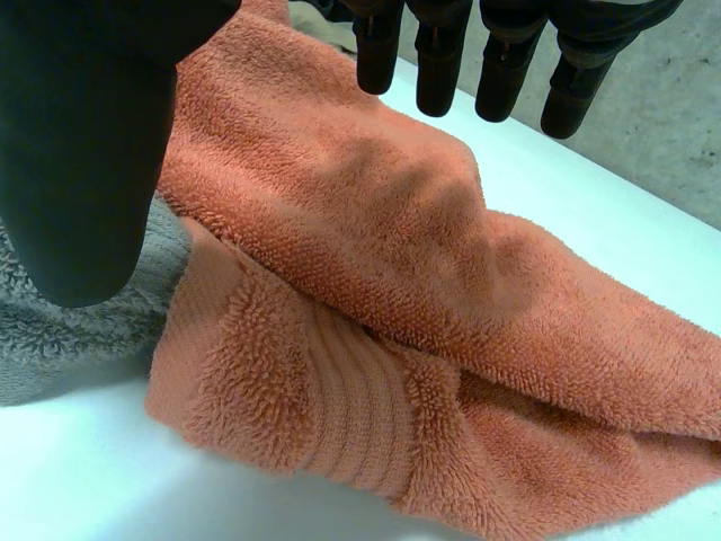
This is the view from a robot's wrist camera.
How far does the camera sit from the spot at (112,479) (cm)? 14.5
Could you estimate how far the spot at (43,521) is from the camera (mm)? 132
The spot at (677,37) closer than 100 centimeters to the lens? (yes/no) Yes.
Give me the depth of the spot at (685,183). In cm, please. 61.5
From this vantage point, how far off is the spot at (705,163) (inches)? 23.4
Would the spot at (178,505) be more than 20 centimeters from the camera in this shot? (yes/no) No.
